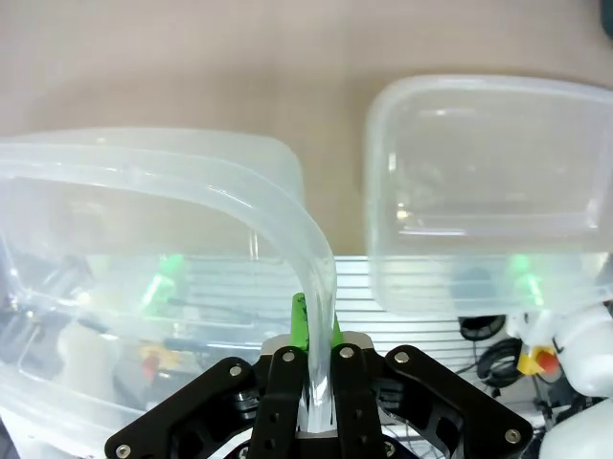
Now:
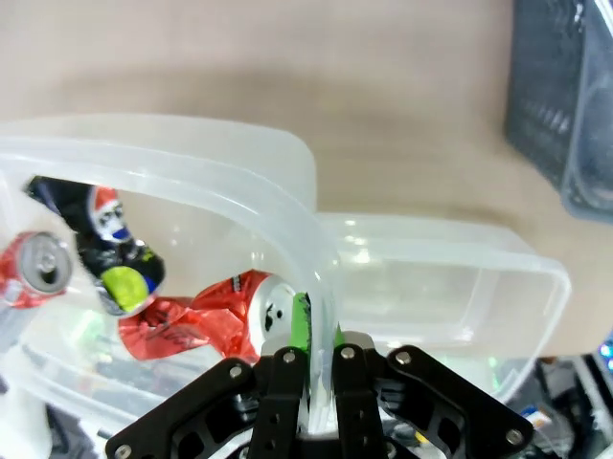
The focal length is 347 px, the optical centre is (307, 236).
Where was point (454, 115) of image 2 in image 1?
out of view
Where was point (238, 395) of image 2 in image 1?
on the gripper
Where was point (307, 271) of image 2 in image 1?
moved
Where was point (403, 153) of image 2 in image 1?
[532, 26]
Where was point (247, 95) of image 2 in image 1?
out of view
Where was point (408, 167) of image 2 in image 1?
[538, 40]
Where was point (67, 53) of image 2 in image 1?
out of view
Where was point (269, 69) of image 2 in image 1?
out of view
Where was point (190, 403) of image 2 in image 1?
on the gripper
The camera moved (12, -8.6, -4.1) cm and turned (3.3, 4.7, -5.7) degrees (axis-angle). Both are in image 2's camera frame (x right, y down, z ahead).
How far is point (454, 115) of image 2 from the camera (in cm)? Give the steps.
Match in image 1: out of view, so can't triangulate
Estimated depth ≈ 27.4 cm
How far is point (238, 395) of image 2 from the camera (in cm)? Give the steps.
Match in image 1: it moves with the camera, so can't triangulate
Estimated depth ≈ 9.2 cm
